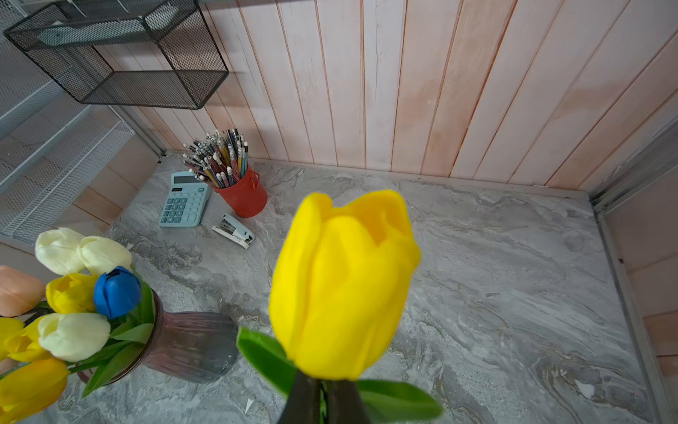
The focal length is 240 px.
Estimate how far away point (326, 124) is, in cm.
54.6
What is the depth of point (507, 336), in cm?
38.1
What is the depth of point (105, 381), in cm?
23.1
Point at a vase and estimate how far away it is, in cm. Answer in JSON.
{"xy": [189, 349], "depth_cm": 33.9}
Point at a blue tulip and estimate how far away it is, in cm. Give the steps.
Location: (118, 286)
Opposite edges: (106, 273), (126, 313)
Size in pixels = sqrt((126 - 106)^2 + (313 - 273)^2) = 45 px
Physical size: about 3.8 cm
Depth = focal length * physical size / size in pixels = 240 * 3.8 / 45 = 20.3 cm
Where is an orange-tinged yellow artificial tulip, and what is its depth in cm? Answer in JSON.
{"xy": [69, 290], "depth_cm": 20.0}
